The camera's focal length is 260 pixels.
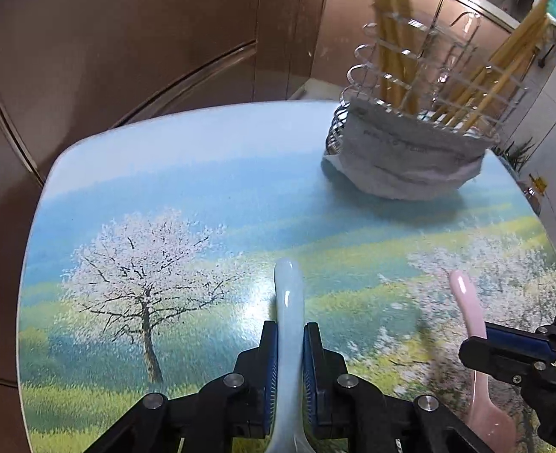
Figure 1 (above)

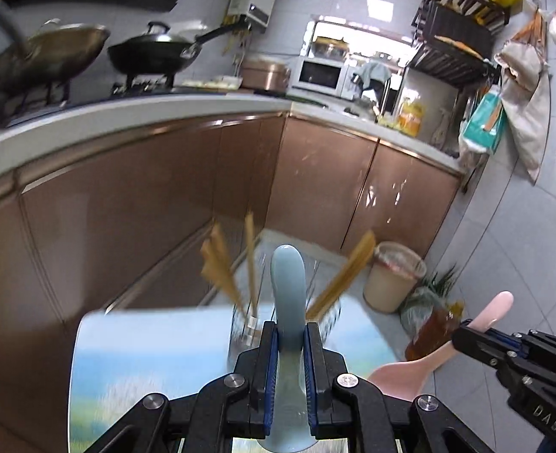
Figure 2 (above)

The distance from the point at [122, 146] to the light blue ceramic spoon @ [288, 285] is 43.3 cm.
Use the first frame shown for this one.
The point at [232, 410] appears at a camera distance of 6.5 cm.
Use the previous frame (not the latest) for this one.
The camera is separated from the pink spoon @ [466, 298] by 11.6 cm.
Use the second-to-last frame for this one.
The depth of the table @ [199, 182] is 20.2 cm.
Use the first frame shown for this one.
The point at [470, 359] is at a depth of 9.8 cm.
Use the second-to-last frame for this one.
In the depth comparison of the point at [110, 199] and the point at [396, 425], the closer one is the point at [396, 425].
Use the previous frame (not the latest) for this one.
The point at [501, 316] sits 15.5 cm from the camera.
